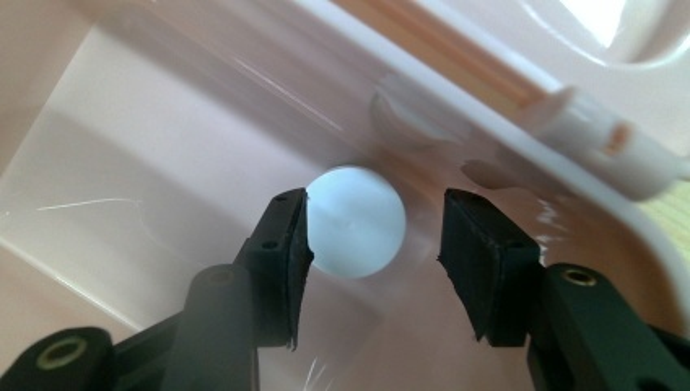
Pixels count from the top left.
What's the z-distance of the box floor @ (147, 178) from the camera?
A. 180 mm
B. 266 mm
A.
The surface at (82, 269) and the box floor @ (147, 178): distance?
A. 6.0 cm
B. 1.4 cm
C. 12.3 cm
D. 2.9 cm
A.
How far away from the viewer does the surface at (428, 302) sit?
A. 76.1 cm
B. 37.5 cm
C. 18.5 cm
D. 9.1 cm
C.
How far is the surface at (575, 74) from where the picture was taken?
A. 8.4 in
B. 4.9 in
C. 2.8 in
C.
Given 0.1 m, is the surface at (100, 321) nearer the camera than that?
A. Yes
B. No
B.
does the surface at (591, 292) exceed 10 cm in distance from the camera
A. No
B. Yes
A.
